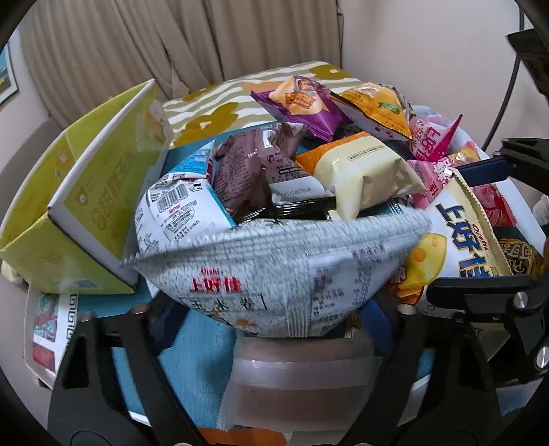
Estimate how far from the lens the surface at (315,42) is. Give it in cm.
116.4
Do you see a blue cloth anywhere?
Yes.
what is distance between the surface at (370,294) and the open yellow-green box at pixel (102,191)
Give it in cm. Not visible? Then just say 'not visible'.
22.4
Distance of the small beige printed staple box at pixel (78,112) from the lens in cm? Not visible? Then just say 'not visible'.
not visible
